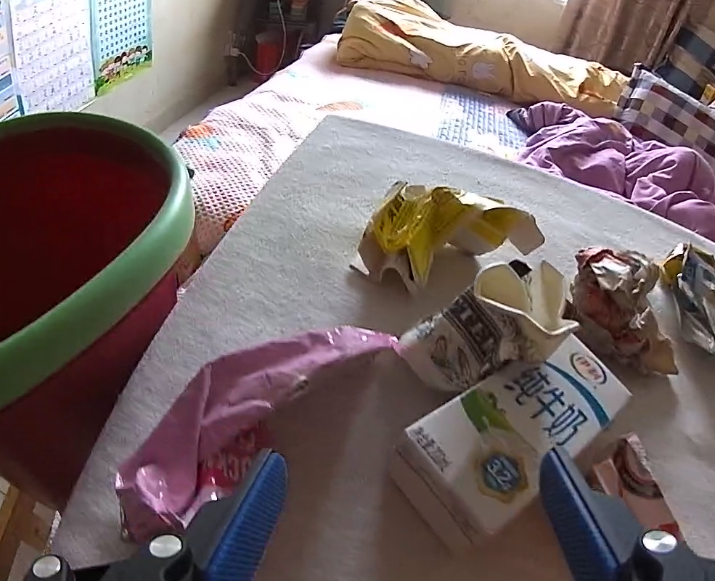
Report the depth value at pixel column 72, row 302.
Roughly 15.4 cm

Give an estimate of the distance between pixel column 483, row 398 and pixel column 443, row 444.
Roughly 2.9 cm

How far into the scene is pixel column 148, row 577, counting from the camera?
Roughly 6.1 cm

